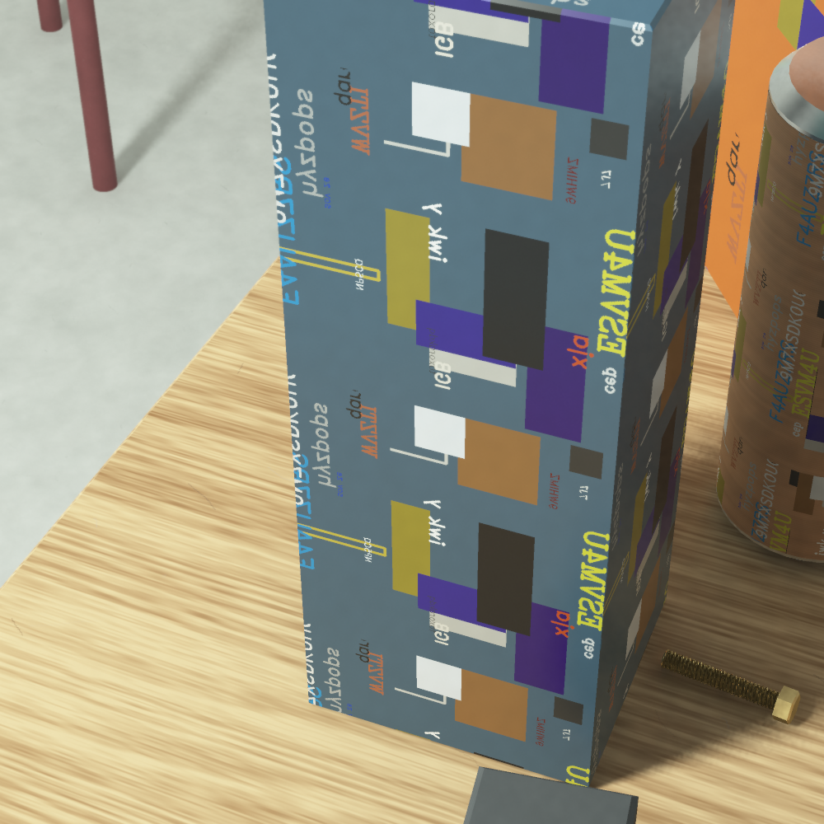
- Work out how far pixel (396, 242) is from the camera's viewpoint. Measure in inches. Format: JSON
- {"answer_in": 14.3}
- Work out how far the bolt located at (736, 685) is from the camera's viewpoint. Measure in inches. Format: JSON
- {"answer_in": 18.2}
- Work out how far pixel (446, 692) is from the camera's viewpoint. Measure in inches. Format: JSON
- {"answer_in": 17.4}
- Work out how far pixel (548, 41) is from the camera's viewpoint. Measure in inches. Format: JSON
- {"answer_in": 12.7}
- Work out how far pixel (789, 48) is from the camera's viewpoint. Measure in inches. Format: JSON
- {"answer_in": 20.0}
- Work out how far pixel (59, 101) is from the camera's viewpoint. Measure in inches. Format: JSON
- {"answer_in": 88.9}
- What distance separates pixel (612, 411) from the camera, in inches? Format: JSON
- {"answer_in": 14.5}
